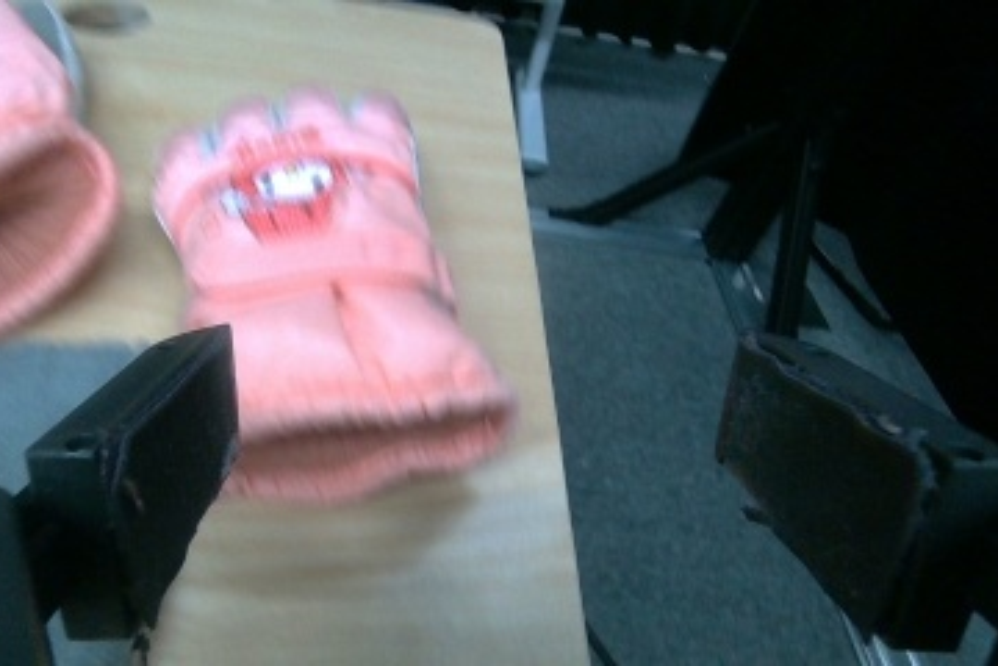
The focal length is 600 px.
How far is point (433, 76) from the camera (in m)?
0.368
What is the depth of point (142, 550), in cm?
6.6
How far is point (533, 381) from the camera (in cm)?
21.8
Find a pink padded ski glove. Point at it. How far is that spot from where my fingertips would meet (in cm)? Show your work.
Where the fingertips would meet: pixel (465, 367), depth ≈ 11.2 cm
Pink padded ski glove: pixel (375, 398), depth ≈ 13.9 cm
Forward = object depth - fingertip depth = 13.9 - 11.2 = 2.7 cm
Right of the fingertips ≈ -1.9 cm
Down from the fingertips ≈ 0.9 cm
Straight-line distance = √(forward² + right² + down²) = √(2.7² + (-1.9)² + 0.9²) = 3.4 cm
